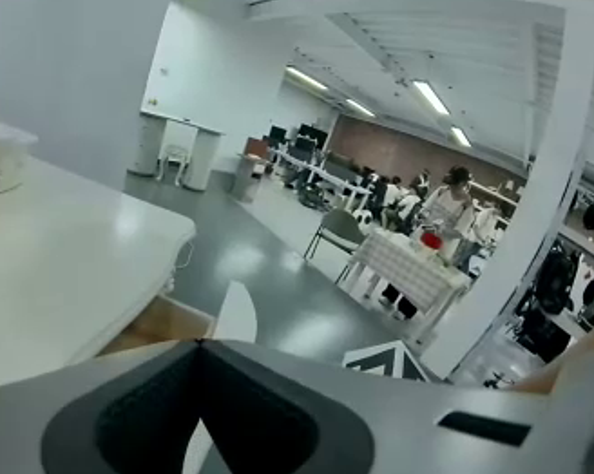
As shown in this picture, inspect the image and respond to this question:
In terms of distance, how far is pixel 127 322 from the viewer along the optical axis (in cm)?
23.2

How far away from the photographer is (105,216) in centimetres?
35.3

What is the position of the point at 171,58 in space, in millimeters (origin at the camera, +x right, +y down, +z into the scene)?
(-1393, -2171, 2628)

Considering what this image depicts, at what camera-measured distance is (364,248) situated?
2470 millimetres

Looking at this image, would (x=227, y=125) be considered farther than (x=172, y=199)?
Yes

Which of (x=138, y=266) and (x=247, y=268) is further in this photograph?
(x=247, y=268)

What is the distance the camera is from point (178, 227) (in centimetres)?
43.1

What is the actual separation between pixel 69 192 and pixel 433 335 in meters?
2.77

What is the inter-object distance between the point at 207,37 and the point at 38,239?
143.05 inches

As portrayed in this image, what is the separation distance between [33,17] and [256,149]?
12.535 feet

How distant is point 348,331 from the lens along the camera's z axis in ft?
6.44

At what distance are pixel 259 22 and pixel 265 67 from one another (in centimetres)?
63.6

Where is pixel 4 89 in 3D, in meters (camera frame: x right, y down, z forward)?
(-0.625, -0.329, 0.322)

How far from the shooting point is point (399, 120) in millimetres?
5168

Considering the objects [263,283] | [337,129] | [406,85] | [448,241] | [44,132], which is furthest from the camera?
[337,129]

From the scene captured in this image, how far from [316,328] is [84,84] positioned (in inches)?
69.71

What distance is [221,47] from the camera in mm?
2950

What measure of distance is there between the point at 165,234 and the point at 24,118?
0.51 meters

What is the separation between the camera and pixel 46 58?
0.37 meters

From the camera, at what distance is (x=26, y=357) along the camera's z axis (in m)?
0.13

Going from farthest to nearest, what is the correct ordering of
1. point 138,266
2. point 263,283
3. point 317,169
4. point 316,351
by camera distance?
point 317,169, point 263,283, point 316,351, point 138,266

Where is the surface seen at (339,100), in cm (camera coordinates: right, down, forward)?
(83.7, -233.1, 457.4)

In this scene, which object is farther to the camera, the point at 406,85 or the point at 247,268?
the point at 406,85
